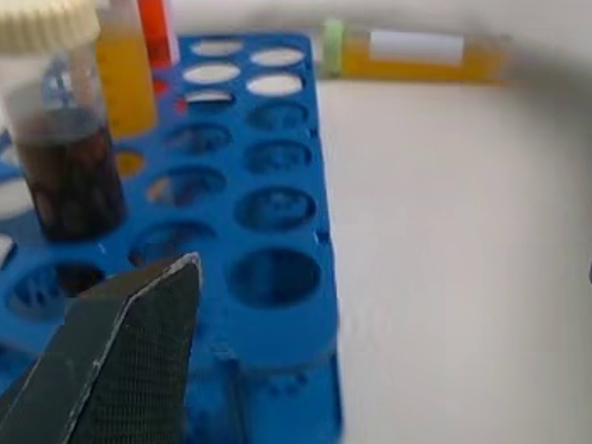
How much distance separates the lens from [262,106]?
0.294 meters

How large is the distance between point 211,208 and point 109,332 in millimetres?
158

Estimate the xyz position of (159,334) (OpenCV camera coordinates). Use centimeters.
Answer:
(-1.7, 1.4, 8.6)

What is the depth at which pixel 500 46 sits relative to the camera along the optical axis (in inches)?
15.94

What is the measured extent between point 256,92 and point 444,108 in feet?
0.435

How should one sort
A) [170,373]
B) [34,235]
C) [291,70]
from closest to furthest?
[170,373] → [34,235] → [291,70]

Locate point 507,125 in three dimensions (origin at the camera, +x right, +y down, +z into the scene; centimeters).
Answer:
(11.8, -5.4, 36.8)

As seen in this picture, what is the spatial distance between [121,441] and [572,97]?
38.4 centimetres

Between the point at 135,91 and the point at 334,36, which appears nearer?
the point at 135,91

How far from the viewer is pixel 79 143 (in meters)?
0.201

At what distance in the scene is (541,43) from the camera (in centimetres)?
46.6

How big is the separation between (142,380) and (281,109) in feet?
0.747

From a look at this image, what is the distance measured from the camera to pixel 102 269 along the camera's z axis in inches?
8.13

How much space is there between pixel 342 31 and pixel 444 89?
0.071 m

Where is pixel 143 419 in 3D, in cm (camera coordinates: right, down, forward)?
(-1.7, 2.3, 7.9)

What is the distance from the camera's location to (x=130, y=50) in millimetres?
262

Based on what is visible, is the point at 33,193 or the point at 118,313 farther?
the point at 33,193

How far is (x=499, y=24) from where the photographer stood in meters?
0.497

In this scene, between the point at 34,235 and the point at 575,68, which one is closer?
the point at 34,235

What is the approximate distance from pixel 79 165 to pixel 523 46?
0.356 metres

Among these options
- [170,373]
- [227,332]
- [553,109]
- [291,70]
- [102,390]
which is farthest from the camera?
[553,109]

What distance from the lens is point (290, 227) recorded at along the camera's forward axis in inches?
9.05

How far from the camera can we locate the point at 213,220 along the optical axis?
22.4cm
